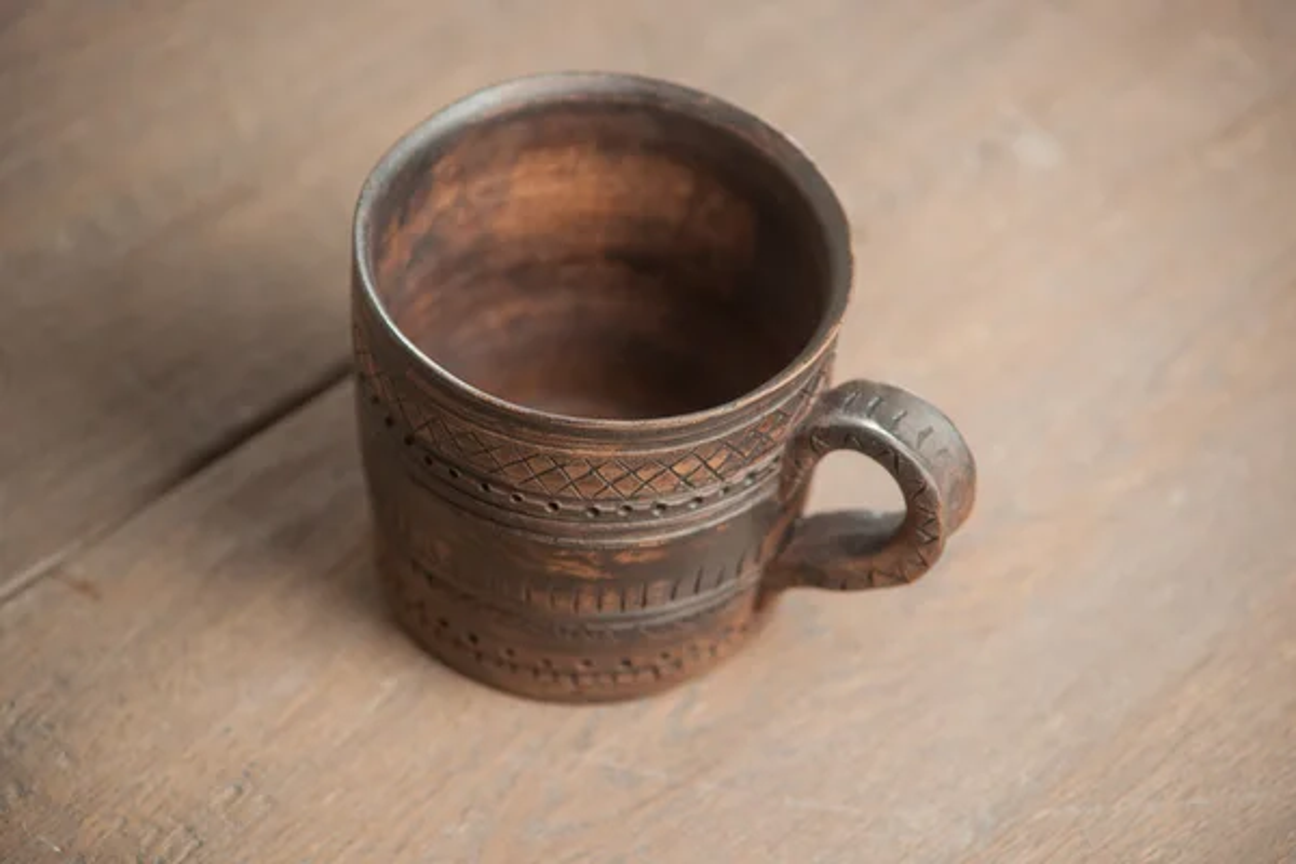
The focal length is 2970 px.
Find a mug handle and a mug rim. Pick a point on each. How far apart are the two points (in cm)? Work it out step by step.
Mug handle: at (865, 530), depth ≈ 51.3 cm
Mug rim: at (612, 93), depth ≈ 52.7 cm
Offset across the image ≈ 8.8 cm
Depth offset = 52.7 - 51.3 = 1.4 cm
Distance = √(offset across the image² + depth offset²) = √(8.8² + 1.4²) = 8.9 cm
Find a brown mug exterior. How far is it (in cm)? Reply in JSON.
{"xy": [625, 493], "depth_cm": 47.9}
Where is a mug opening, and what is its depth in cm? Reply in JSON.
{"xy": [603, 249], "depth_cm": 55.9}
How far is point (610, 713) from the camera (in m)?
0.532
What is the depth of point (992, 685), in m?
0.541
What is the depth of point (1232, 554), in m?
0.562
